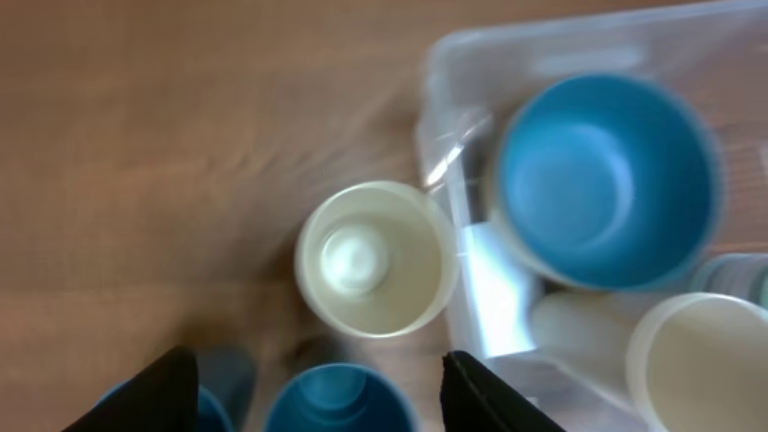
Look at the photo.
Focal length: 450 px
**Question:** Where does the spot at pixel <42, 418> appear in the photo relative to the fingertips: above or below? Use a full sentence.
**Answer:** In the photo, the spot at pixel <42, 418> is below the fingertips.

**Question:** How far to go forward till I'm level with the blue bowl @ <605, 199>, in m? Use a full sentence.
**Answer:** In the gripper's forward direction, the gap from the tips to the blue bowl @ <605, 199> measures 0.296 meters.

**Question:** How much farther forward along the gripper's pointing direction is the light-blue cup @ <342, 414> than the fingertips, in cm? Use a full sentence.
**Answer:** The fingertips would draw even with the light-blue cup @ <342, 414> after a forward move of 19.1 centimeters.

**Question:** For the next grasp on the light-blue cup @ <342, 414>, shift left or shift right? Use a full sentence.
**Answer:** With respect to the fingers, the light-blue cup @ <342, 414> is located on the right.

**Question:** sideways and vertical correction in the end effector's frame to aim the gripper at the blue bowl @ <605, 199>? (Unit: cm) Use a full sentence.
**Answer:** The gripper should go 25.3 centimeters to the right and 10.1 centimeters down.

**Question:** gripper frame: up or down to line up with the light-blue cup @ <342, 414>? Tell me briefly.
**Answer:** Move the gripper down.

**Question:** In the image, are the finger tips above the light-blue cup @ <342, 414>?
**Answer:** Yes.

